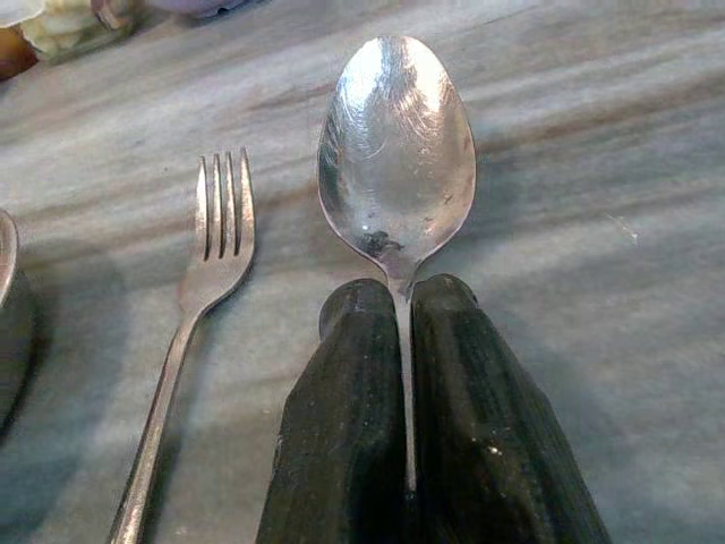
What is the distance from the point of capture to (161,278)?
14.3 centimetres

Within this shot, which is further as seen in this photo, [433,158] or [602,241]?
[433,158]

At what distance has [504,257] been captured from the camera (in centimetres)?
10.9

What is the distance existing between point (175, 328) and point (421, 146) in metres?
0.09

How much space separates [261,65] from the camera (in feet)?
0.74

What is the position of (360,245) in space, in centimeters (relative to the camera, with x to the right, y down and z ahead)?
(0.0, -0.5, 12.4)

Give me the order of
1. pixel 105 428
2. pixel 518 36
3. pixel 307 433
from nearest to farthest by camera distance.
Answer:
pixel 307 433
pixel 105 428
pixel 518 36

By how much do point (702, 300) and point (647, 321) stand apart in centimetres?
1.1

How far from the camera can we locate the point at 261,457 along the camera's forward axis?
0.10 metres

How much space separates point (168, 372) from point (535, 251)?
95 millimetres

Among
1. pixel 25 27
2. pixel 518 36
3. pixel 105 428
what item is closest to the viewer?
pixel 105 428

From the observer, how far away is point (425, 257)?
0.392ft

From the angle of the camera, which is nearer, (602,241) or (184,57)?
(602,241)

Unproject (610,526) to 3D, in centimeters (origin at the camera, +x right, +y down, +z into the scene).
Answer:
(3.9, 4.1, 7.1)

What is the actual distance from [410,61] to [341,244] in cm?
5.4

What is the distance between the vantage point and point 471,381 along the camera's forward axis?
0.07m

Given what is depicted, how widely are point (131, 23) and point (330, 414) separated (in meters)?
0.39

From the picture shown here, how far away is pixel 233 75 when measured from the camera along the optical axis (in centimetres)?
22.7

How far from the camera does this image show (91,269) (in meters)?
0.16

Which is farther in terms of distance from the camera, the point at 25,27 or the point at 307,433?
the point at 25,27

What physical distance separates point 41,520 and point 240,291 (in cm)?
6.8

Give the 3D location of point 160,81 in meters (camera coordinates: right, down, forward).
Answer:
(-0.111, -0.102, 0.255)

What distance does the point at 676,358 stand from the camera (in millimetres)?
84
